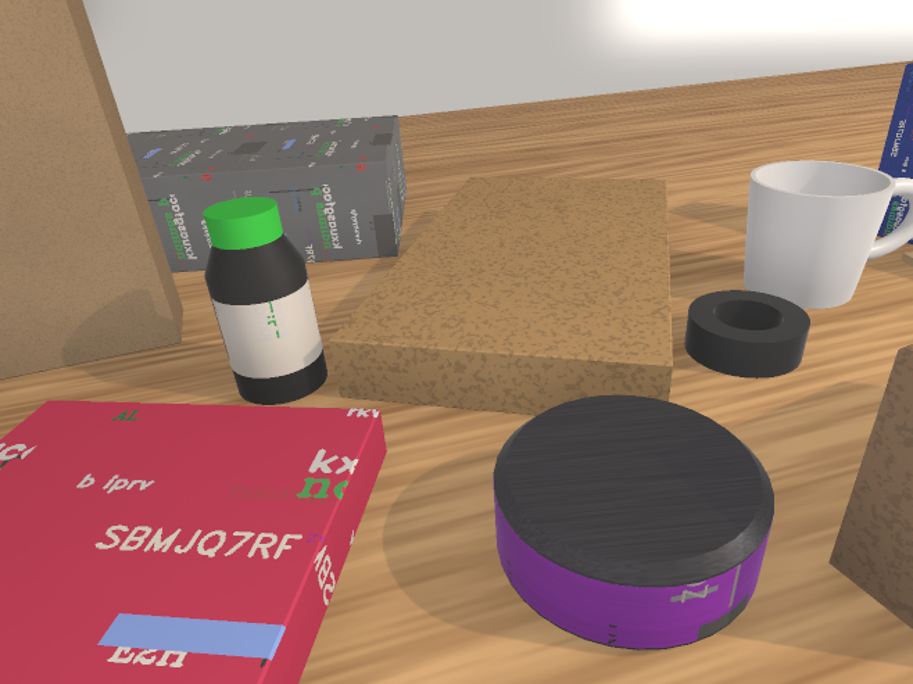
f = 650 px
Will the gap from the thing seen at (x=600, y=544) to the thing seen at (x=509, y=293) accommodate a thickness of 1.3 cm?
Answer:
yes
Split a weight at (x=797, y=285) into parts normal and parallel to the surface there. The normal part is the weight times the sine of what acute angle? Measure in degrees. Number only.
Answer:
6
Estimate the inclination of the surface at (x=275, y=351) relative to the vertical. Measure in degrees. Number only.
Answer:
0
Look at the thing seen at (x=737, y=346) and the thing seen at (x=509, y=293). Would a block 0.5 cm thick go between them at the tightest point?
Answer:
yes
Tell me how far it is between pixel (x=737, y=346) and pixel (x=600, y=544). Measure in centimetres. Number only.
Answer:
15.7
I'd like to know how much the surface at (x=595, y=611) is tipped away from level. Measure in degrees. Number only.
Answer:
90
